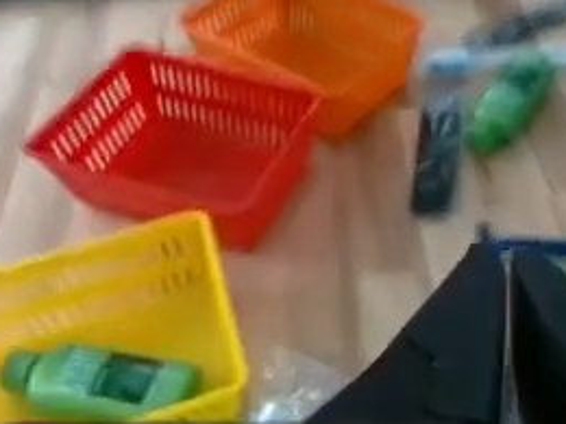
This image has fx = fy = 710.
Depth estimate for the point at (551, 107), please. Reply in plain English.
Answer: 0.531m or so.
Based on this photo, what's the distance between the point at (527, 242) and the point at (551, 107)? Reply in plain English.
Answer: Approximately 0.146m.
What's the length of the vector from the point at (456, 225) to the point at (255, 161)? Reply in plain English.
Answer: It's about 0.156m.
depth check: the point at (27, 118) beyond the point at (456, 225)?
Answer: Yes.
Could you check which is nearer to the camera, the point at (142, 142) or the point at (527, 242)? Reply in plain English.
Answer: The point at (527, 242) is the nearer one.
